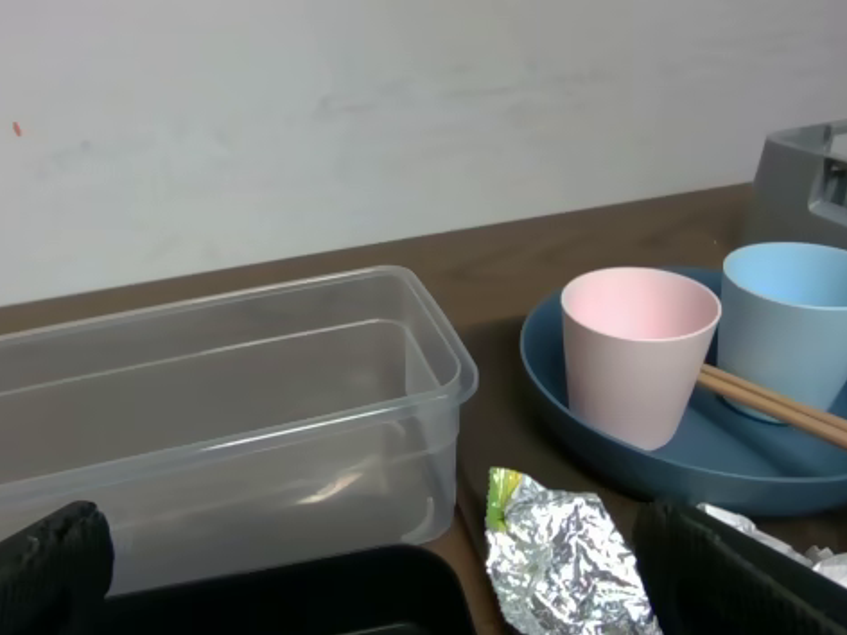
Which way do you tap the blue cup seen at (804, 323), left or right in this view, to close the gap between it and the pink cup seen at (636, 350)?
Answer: left
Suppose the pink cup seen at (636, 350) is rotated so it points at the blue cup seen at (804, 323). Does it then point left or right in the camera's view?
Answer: right
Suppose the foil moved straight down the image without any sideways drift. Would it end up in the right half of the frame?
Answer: yes
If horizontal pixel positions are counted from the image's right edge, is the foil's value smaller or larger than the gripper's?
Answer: smaller
